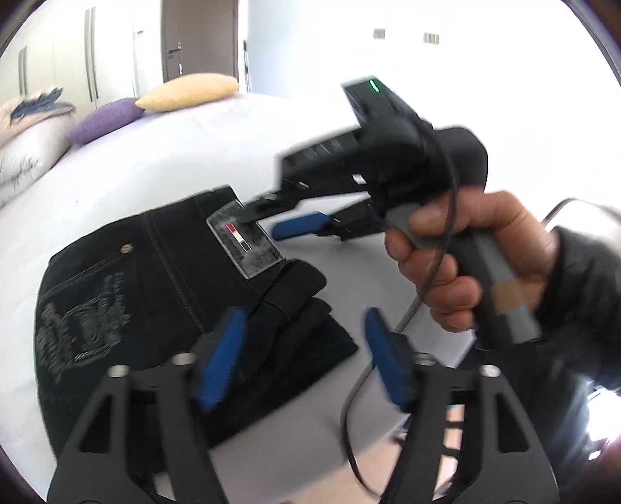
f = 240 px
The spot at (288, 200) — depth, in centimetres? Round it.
16

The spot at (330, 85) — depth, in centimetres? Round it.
140

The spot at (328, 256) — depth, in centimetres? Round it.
24

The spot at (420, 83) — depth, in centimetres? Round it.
91

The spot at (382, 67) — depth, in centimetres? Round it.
103

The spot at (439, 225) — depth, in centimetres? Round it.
11

